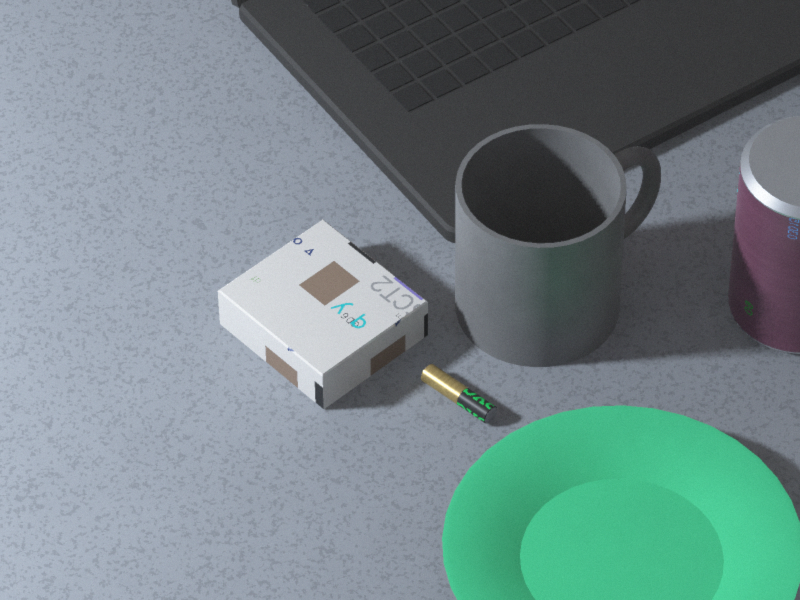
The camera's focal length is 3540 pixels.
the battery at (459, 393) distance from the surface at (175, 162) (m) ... 0.2
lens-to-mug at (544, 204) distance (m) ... 1.9
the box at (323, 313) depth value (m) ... 1.8
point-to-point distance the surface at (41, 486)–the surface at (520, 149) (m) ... 0.3
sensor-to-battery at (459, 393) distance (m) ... 1.8
